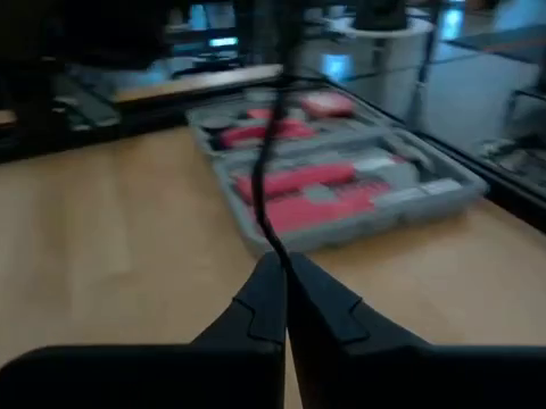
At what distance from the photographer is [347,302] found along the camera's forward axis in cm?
7.4

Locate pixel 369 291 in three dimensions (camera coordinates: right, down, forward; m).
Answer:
(0.063, 0.058, 0.250)

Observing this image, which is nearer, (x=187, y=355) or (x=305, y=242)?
(x=187, y=355)

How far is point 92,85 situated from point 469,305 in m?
0.46

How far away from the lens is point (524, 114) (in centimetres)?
231.7

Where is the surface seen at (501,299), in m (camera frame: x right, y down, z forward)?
(0.146, 0.061, 0.246)

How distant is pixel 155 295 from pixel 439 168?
261 millimetres

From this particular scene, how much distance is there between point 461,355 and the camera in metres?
0.04

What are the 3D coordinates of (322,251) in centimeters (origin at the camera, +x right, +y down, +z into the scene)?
(3.7, 3.6, 28.2)

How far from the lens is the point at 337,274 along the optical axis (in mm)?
262

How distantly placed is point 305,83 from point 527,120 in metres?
2.25

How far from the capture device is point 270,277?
8.6cm

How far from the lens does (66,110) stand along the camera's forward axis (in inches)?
16.25

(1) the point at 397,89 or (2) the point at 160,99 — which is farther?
(1) the point at 397,89

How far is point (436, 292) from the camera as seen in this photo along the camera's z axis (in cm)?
25.0

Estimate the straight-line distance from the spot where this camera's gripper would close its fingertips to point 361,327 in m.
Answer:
0.05

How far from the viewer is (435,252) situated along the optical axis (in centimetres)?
28.1

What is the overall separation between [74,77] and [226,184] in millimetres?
275

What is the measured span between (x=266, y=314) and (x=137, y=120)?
42.8cm

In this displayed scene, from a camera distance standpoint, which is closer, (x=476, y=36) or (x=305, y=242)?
(x=305, y=242)

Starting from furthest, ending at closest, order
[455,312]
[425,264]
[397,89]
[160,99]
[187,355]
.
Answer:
[397,89] → [160,99] → [425,264] → [455,312] → [187,355]

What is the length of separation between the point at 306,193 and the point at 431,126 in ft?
7.11

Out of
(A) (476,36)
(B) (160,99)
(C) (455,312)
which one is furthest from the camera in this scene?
(A) (476,36)

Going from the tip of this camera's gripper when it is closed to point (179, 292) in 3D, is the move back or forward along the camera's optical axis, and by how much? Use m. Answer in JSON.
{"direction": "forward", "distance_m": 0.140}

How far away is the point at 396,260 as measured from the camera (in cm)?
27.4

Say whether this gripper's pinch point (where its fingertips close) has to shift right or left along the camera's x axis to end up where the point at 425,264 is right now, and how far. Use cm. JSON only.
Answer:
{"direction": "right", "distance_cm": 10.5}

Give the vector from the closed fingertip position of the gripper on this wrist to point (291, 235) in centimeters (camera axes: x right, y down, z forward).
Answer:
(0.9, 0.3, 15.0)
